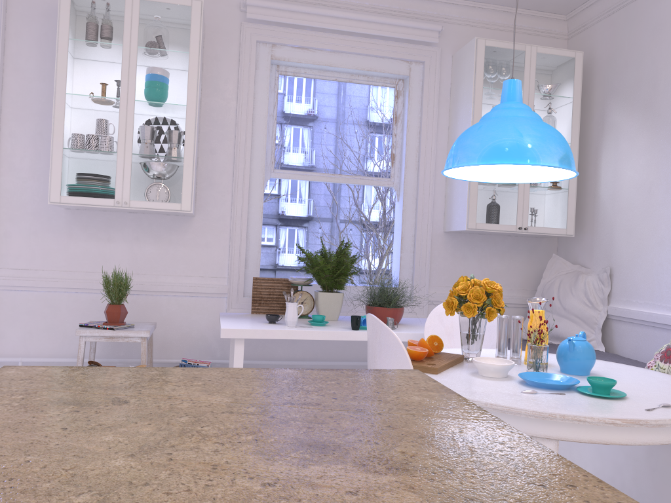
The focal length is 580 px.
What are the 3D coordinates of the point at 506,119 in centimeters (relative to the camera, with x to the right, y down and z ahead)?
(69, -53, 234)

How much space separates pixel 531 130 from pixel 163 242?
255cm

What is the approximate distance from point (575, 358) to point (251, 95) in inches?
110

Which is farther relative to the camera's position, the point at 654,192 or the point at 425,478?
the point at 654,192

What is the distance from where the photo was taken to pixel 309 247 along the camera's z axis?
7488 millimetres

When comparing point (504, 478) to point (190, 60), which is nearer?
point (504, 478)

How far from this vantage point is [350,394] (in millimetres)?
800

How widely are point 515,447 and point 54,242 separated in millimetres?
3744

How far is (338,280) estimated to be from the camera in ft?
11.5

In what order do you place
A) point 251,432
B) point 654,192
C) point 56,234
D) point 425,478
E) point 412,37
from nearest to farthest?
point 425,478, point 251,432, point 654,192, point 56,234, point 412,37

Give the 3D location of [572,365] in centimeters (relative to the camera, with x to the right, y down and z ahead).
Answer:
(87, 42, 214)

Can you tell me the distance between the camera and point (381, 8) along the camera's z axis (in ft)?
13.7

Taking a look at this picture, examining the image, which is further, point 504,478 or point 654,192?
point 654,192

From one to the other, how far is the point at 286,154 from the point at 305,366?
152cm

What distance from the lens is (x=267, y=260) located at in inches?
291

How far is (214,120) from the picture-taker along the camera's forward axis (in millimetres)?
3963

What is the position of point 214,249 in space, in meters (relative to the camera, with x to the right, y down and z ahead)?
(-0.83, -0.02, 3.97)

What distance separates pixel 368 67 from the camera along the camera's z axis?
166 inches

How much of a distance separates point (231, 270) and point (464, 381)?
92.9 inches

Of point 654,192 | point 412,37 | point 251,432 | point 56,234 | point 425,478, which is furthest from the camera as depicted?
point 412,37

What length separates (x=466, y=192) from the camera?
13.0 ft

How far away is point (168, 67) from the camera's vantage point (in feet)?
11.5

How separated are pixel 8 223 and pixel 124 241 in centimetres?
71
